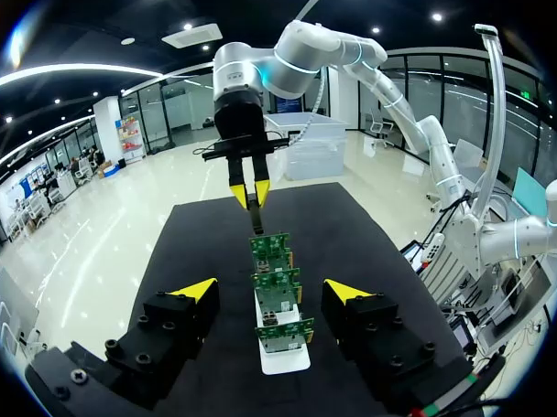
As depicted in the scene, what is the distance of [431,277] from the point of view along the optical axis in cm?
58.4

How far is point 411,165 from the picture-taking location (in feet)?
10.535

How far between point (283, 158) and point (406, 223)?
1738 millimetres

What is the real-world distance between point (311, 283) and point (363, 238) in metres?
0.214

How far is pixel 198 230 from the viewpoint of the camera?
56.7 centimetres

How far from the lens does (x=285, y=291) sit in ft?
0.881

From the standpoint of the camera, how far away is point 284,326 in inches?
7.13

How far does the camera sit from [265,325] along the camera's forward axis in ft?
0.607

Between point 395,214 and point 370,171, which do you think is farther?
point 370,171

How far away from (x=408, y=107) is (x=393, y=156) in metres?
3.842

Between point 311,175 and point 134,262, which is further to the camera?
point 311,175

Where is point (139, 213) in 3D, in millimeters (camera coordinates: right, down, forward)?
(-1973, 66, 2233)

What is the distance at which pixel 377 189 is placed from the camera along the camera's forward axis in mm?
2404

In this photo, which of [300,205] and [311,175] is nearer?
[300,205]

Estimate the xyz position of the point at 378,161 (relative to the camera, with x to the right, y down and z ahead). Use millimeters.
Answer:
(1974, -931, 3356)

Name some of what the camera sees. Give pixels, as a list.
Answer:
- slim optical module (256,218)

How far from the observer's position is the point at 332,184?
79.3 cm

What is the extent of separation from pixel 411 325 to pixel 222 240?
0.519m
